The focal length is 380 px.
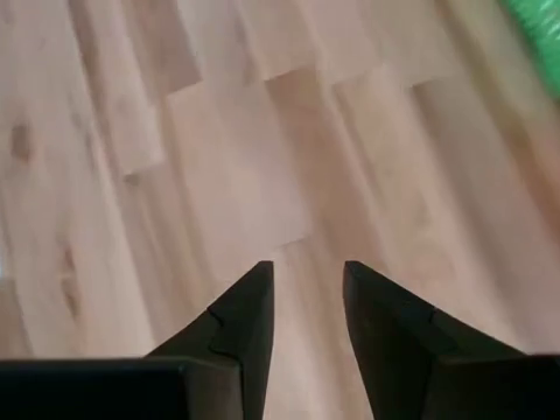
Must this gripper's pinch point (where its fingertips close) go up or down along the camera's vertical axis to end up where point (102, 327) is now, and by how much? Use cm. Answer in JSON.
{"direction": "down", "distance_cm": 6.3}

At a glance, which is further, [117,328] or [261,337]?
[117,328]

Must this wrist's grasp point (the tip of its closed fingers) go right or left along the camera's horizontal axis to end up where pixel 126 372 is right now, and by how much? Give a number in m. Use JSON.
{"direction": "left", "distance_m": 0.024}

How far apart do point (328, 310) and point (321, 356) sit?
2.9cm

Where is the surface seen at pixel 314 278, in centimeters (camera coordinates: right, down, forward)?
(2.3, 4.5, 24.9)

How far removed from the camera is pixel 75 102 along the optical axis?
0.966ft

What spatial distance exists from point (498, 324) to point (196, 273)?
195 millimetres

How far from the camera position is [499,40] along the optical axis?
0.26 metres

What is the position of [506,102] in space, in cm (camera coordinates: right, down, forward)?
(15.3, -7.3, 25.3)

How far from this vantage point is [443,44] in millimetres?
265

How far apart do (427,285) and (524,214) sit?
0.252ft

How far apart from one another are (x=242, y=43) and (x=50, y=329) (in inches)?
9.86

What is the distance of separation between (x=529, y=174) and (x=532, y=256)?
2.07 inches

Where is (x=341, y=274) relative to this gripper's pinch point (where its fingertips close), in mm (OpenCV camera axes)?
(30, 24, 138)

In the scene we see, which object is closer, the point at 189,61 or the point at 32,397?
the point at 32,397

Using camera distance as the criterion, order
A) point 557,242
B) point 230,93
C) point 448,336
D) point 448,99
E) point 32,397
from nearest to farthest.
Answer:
1. point 32,397
2. point 448,336
3. point 557,242
4. point 448,99
5. point 230,93

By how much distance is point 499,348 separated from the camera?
60 millimetres

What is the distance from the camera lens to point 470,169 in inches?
9.80

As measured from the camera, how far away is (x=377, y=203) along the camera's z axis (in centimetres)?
25.3

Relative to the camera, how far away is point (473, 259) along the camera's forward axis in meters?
0.24

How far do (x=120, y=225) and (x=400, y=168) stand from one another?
201 millimetres

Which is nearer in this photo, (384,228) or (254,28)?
(384,228)

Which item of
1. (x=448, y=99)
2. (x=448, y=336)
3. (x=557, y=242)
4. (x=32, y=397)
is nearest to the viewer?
(x=32, y=397)

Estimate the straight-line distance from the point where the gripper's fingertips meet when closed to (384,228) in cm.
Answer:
15.2

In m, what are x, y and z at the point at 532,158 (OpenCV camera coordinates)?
(0.164, -0.034, 0.245)

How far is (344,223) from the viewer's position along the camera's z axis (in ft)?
0.83

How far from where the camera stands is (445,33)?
26.7 centimetres
